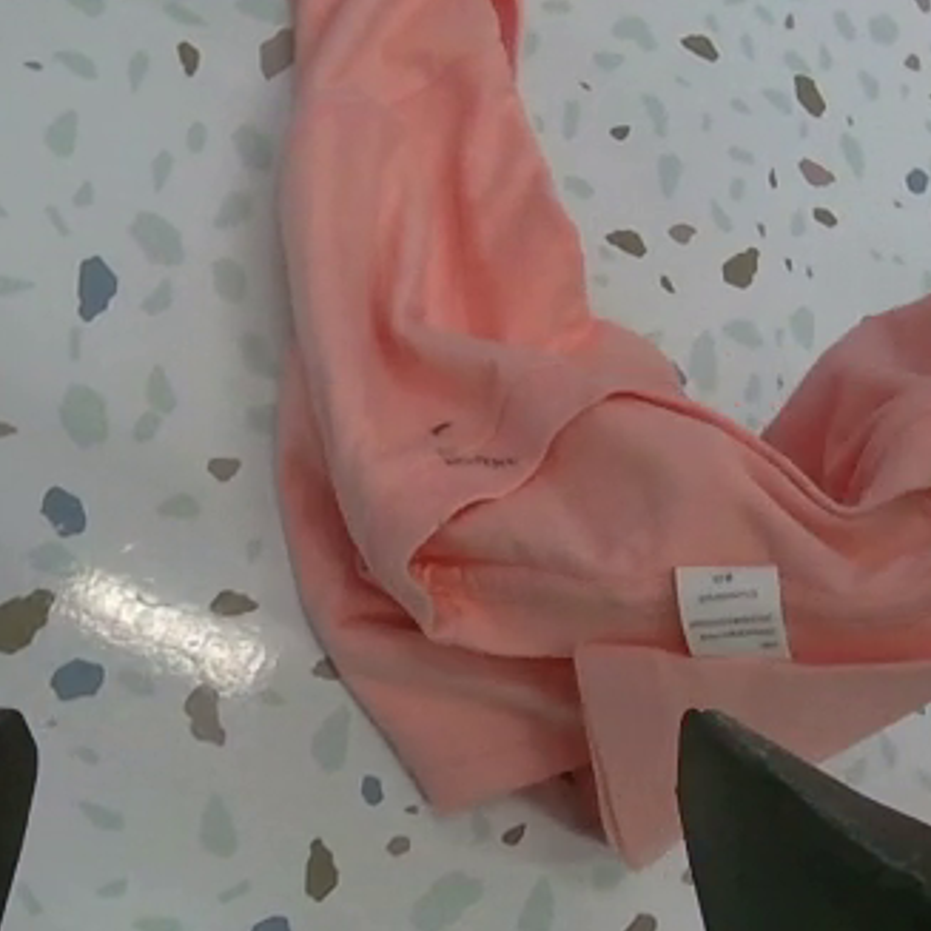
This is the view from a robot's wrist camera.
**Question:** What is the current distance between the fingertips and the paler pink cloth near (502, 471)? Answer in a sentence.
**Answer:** Distance from the claw tips to the paler pink cloth is estimated at 18.7 cm.

